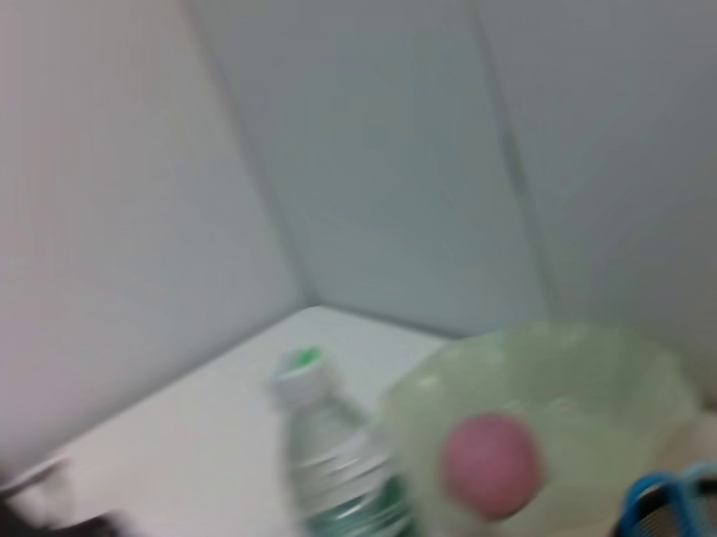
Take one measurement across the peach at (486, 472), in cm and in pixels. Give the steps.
Actual span ~ 6.1 cm
Opposite edges: (465, 505), (519, 424)
Apparent span = sqrt((519 - 465)**2 + (505 - 424)**2) = 97 px
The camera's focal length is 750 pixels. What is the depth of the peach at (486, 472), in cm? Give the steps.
Depth = focal length * actual span / apparent span = 750 * 6.1 / 97 = 47.2 cm
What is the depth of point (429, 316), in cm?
76.0
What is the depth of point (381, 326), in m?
0.815
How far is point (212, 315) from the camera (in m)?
0.868
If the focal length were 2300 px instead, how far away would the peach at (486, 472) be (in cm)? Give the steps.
Depth = focal length * actual span / apparent span = 2300 * 6.1 / 97 = 144.6 cm
